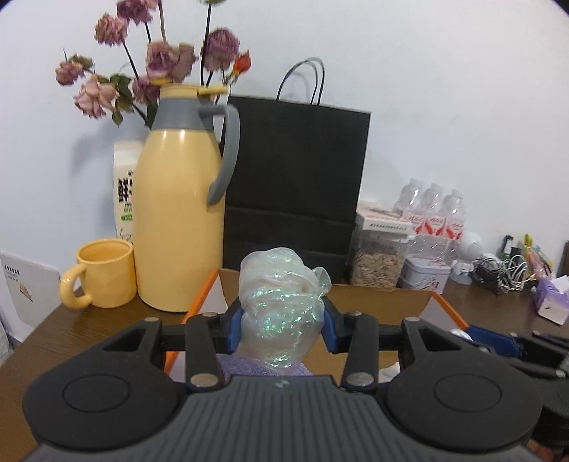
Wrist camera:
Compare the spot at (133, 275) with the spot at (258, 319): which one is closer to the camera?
the spot at (258, 319)

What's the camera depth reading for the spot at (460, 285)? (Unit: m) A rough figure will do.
0.55 metres

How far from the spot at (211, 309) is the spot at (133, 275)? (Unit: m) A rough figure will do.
0.15 metres

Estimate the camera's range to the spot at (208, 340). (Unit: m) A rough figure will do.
0.08 metres

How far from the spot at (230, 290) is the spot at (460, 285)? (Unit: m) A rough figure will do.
0.56 metres

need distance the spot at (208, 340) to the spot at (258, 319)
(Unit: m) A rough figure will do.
0.04 metres

